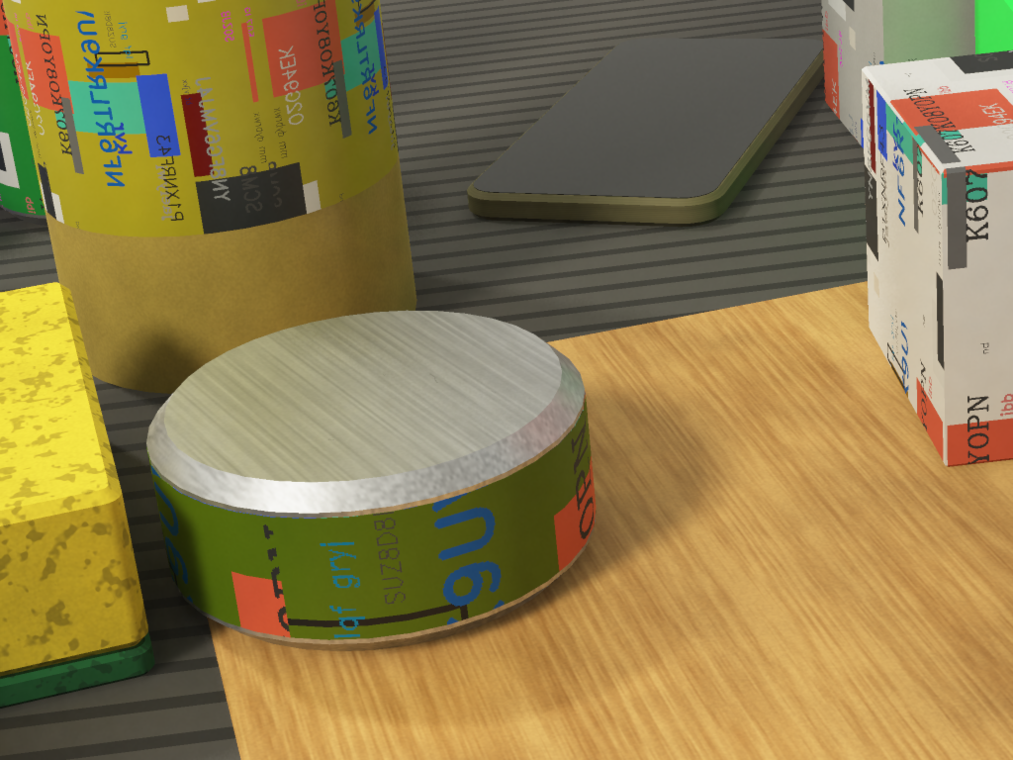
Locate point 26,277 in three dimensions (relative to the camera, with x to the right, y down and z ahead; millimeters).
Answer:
(-133, -28, 584)

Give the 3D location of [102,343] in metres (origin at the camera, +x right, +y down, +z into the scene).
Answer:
(-0.097, -0.009, 0.507)

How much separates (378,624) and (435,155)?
28.9 centimetres

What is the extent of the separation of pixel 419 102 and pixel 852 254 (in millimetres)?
206

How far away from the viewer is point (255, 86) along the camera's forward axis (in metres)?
0.472

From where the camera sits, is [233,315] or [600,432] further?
[233,315]

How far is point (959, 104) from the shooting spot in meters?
0.437

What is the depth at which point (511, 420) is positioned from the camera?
1.273 ft

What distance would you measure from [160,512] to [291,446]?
0.032m

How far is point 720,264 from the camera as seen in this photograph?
0.542 m

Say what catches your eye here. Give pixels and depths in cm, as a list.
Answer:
- can [374, 479]: 37.2 cm

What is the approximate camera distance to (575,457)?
39.6cm

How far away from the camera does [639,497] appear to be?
43.0cm

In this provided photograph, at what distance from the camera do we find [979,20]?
0.554 m

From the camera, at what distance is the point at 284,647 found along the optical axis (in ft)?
1.281

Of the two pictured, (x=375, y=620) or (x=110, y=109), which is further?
(x=110, y=109)

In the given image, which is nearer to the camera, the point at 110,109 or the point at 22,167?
the point at 110,109

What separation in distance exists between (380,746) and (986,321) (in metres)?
0.149
